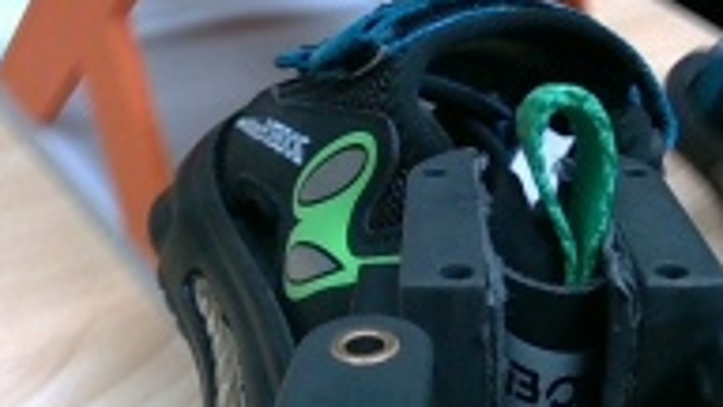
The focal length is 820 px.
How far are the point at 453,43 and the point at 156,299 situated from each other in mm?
160

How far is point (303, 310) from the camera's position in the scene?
13.5 centimetres

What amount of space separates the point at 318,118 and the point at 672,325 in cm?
10.0

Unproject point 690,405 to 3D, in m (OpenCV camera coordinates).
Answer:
(0.036, 0.022, 0.084)

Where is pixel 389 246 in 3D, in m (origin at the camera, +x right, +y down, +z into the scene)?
(0.005, 0.007, 0.129)

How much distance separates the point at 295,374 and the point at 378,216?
0.205ft

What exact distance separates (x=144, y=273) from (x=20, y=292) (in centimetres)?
3.8

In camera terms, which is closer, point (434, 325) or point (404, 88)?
point (434, 325)

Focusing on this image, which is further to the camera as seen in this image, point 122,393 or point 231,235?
point 122,393

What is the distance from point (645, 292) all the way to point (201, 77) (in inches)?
13.03

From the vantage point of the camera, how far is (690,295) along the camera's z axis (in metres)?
0.08

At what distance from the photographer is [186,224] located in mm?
172

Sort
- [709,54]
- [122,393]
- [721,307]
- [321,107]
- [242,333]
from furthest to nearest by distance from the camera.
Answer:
[709,54]
[122,393]
[321,107]
[242,333]
[721,307]

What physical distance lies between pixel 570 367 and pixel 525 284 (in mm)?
12

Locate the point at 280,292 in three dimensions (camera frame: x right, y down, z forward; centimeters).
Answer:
(-1.3, 1.5, 14.4)

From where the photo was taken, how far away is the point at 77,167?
318mm

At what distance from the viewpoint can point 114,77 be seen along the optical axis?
265 millimetres

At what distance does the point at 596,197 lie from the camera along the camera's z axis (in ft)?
0.34

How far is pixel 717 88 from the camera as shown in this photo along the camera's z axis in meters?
0.42

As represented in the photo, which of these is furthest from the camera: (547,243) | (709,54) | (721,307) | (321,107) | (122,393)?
(709,54)

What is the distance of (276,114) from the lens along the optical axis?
177mm

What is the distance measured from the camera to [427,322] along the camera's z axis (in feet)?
0.28

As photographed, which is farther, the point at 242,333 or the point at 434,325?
the point at 242,333
